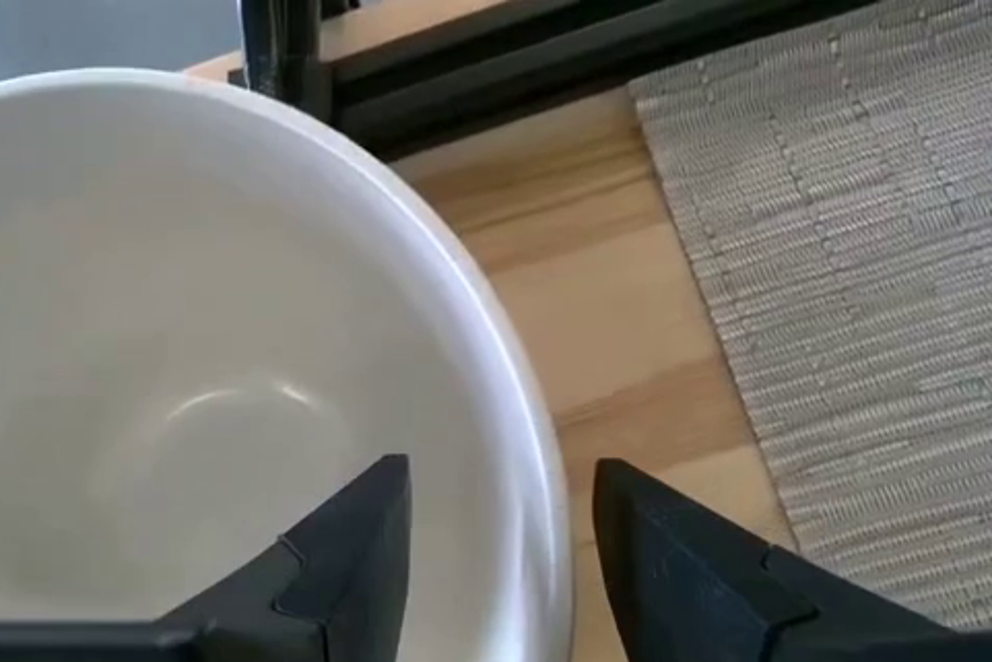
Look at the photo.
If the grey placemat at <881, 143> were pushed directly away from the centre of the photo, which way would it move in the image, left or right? right
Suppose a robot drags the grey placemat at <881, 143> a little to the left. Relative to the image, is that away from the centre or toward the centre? toward the centre
